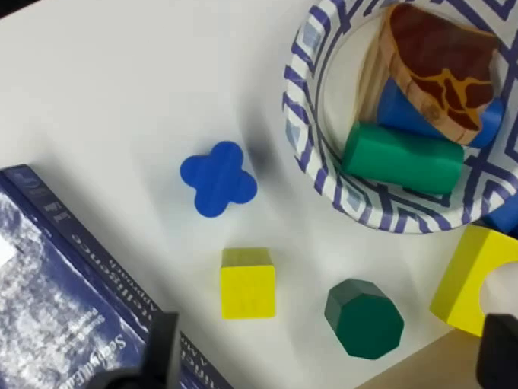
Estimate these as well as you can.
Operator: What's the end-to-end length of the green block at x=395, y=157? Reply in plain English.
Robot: I'd put the green block at x=395, y=157 at 6.4 cm.
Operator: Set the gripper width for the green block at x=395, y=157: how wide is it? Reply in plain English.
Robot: I'd estimate 2.8 cm.
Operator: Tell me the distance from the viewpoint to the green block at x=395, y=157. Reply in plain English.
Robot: That's 30.9 cm.
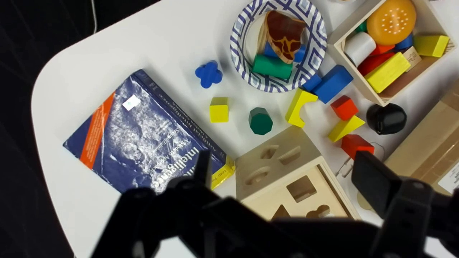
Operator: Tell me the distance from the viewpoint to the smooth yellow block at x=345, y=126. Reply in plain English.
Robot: That's 46.6 cm.
